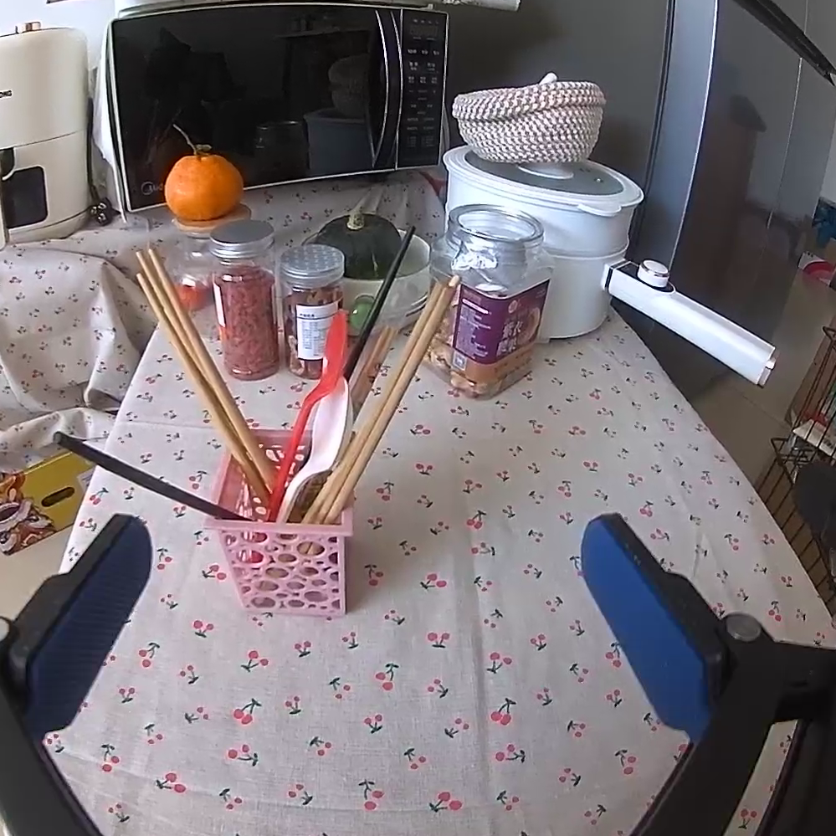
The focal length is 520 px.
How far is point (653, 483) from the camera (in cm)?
39.6
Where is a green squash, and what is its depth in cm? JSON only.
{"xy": [370, 243], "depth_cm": 53.3}
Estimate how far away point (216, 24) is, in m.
0.474
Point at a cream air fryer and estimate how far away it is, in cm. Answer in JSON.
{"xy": [7, 95], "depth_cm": 43.9}
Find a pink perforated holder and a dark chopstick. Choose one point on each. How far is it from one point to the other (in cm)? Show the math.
Pink perforated holder: at (282, 567), depth ≈ 27.4 cm
Dark chopstick: at (356, 360), depth ≈ 28.3 cm
Difference in the image plane ≈ 12.4 cm
Depth difference = 28.3 - 27.4 = 0.9 cm
Total distance = √(difference in the image plane² + depth difference²) = √(12.4² + 0.9²) = 12.4 cm
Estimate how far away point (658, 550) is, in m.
0.339
